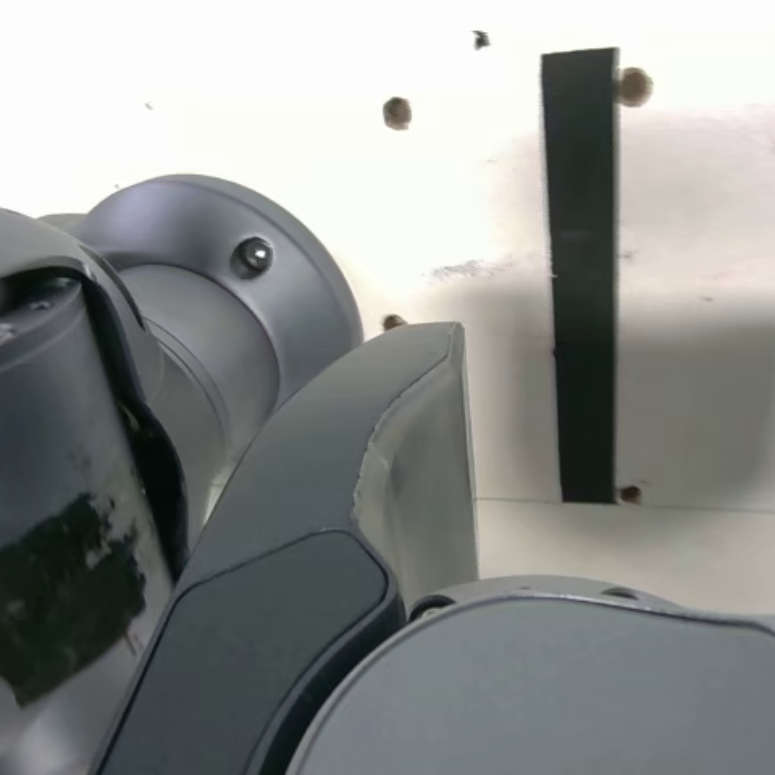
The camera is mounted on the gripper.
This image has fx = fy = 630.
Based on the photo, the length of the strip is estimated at 14.8 cm.
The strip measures 1.9 cm across.
